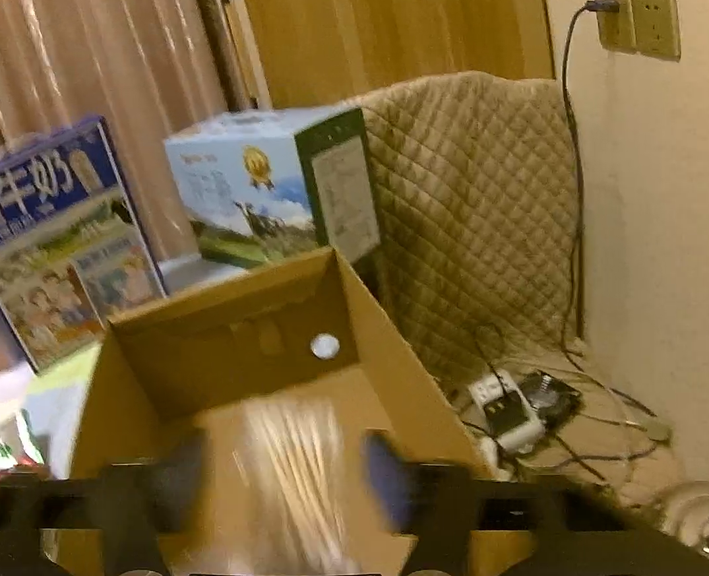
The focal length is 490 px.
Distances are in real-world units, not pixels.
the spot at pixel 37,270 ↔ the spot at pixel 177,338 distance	27.1 centimeters.
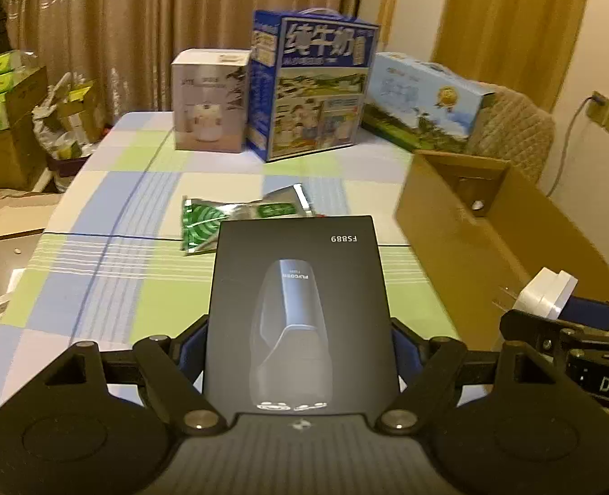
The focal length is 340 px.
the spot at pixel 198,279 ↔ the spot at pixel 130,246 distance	11.7 centimeters.
